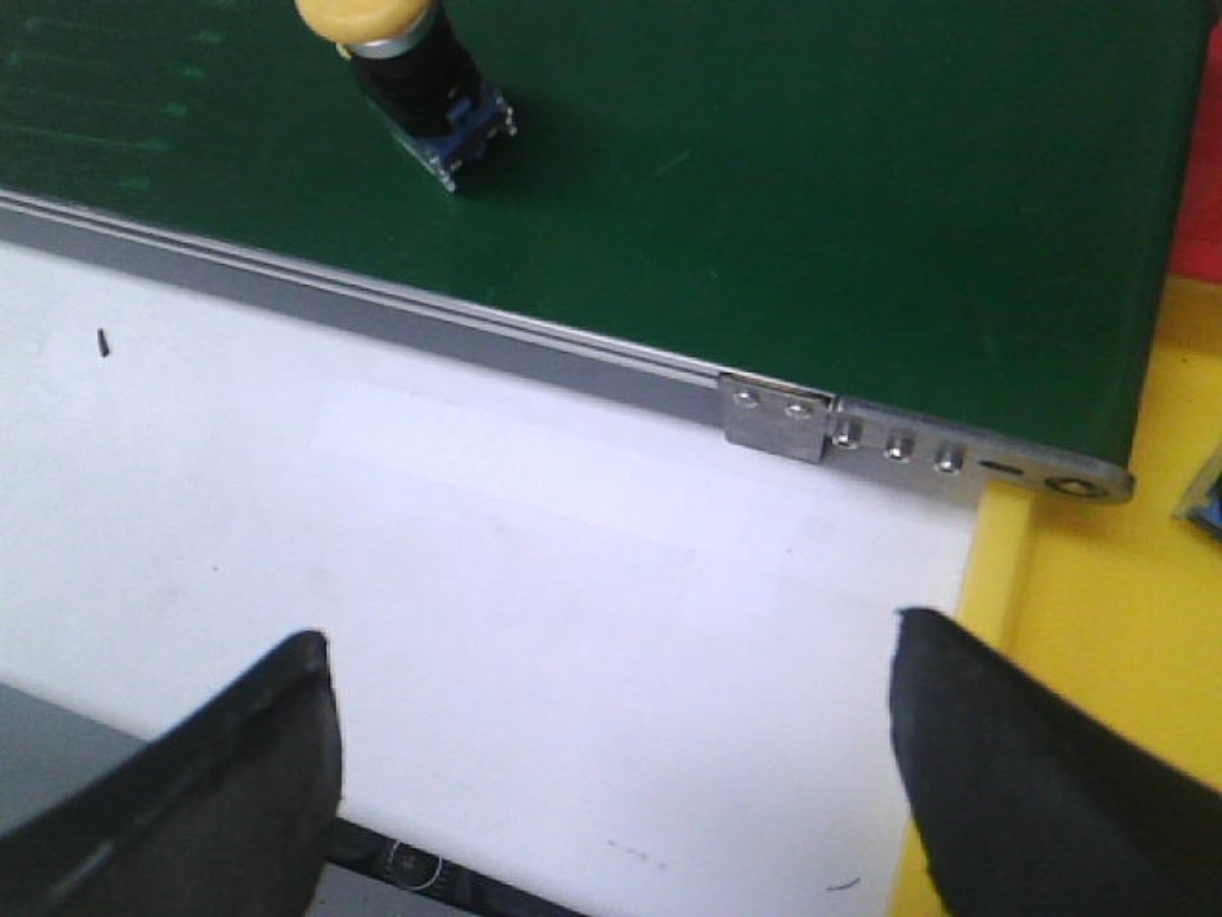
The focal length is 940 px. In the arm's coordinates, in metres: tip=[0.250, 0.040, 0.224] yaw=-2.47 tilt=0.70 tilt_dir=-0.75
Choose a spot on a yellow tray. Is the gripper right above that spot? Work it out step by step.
Yellow tray: at (1096, 597)
Going straight down, the gripper lands at: (707, 735)
Gap right in the picture ≈ 0.126 m
Gap up in the picture ≈ 0.040 m
Picture right, in the arm's axes = (cos(yaw), sin(yaw)) = (cos(-2.47), sin(-2.47)) = (-0.783, -0.622)
Picture up, in the arm's axes = (-sin(yaw), cos(yaw)) = (0.622, -0.783)
Move = gap right * picture right + gap up * picture up = 0.126 * (-0.783, -0.622) + 0.040 * (0.622, -0.783) = (-0.074, -0.110) m
Goal = tip + move = (0.250, 0.040) + (-0.074, -0.110) = (0.176, -0.070) m
Distance to move = sqrt((-0.074)^2 + (-0.110)^2) = 0.133 m
Lined up (within 0.02 m)? 0.133 >= 0.02, so no
